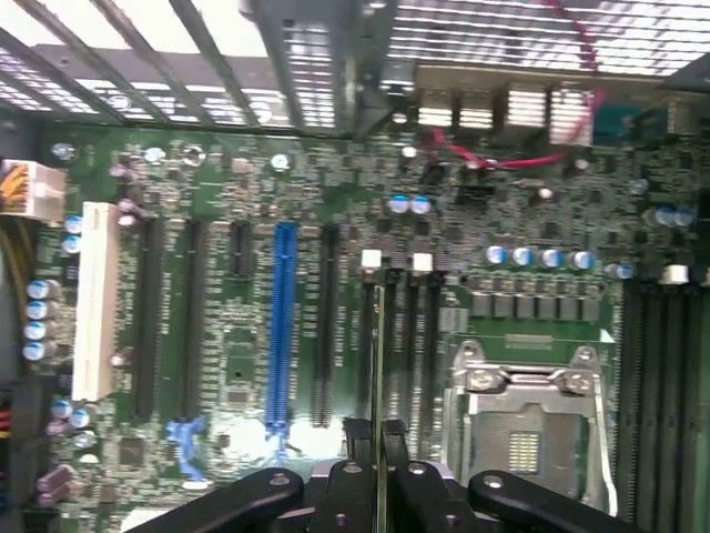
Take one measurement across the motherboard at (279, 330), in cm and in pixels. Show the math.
Actual size ≈ 27.4 cm
Edges: (26, 328), (621, 334)
Size in pixels = √((621 − 26)² + (334 − 328)²) = 595 px
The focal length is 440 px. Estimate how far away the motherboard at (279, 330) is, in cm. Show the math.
Depth = focal length × actual size ÷ size in pixels = 440 × 27.4 ÷ 595 = 20.3 cm
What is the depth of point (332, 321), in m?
0.202
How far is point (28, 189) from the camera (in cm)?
17.7
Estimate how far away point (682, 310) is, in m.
0.206
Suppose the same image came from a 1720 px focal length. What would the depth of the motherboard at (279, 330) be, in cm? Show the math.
Depth = focal length × actual size ÷ size in pixels = 1720 × 27.4 ÷ 595 = 79.2 cm
